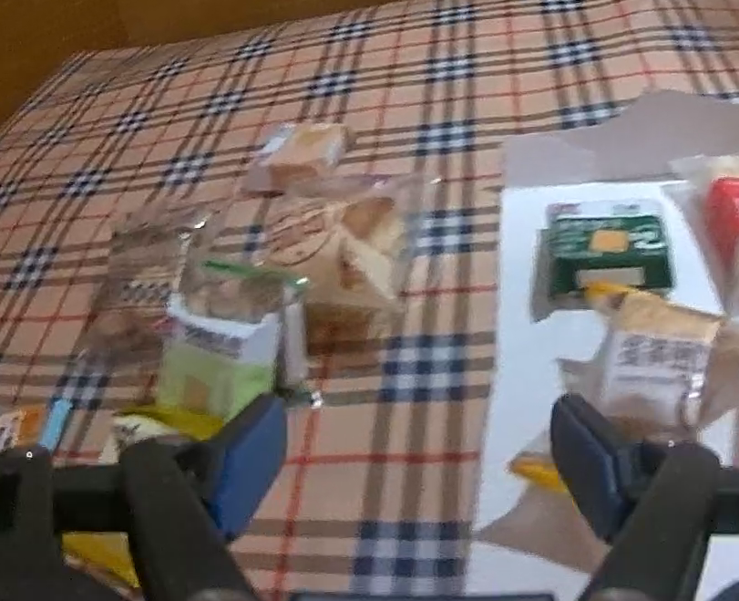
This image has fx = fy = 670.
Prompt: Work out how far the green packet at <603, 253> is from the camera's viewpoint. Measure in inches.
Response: 11.7 inches.

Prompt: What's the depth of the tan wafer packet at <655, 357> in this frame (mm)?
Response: 222 millimeters.

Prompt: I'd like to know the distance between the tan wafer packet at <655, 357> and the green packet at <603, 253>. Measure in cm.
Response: 8.6 centimeters.

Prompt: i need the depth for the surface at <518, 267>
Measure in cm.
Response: 34.2 centimeters.

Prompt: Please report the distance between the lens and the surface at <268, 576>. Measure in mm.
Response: 256 millimeters.

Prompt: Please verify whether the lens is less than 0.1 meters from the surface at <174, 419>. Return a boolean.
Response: False

